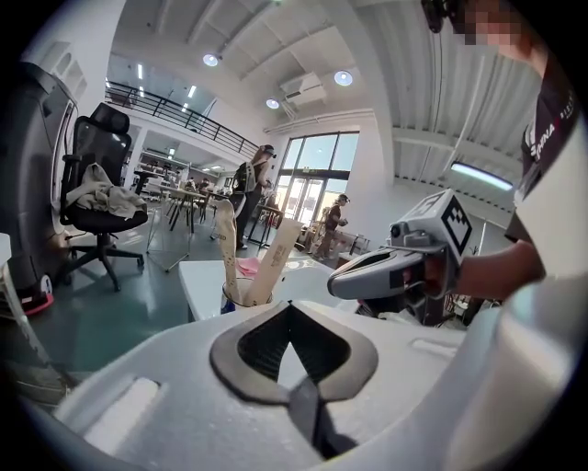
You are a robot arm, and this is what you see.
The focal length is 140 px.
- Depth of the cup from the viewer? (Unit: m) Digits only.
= 0.16
